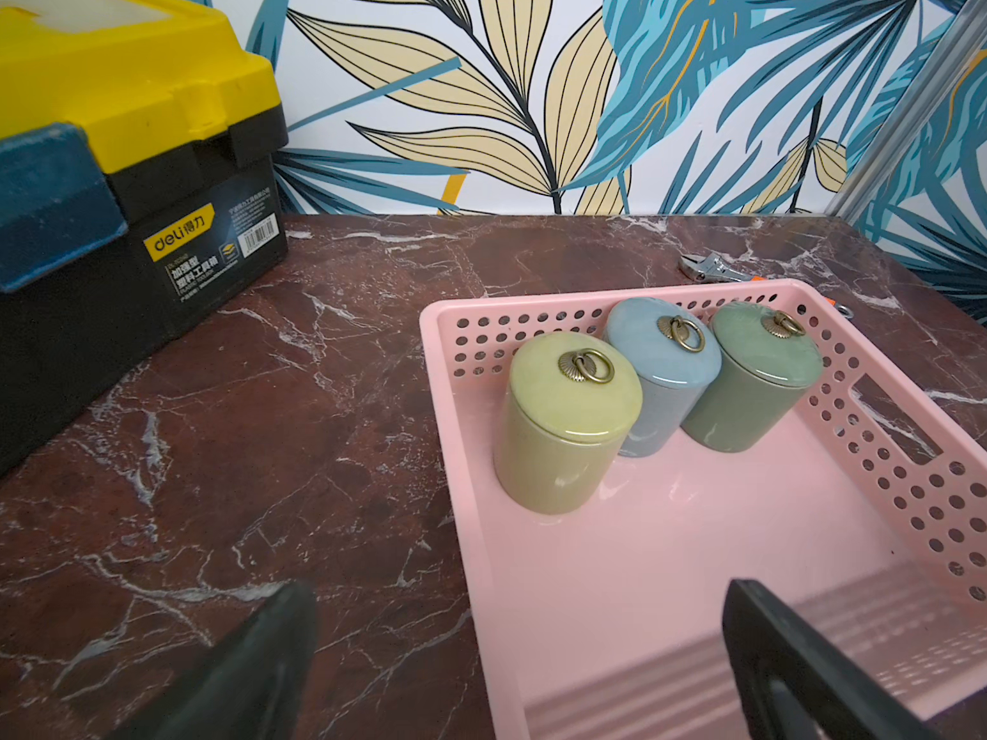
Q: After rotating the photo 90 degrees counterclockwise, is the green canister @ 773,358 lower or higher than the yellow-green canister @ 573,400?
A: higher
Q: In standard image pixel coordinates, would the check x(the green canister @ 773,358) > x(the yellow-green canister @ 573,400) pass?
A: yes
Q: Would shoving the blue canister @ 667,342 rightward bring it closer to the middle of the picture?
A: no
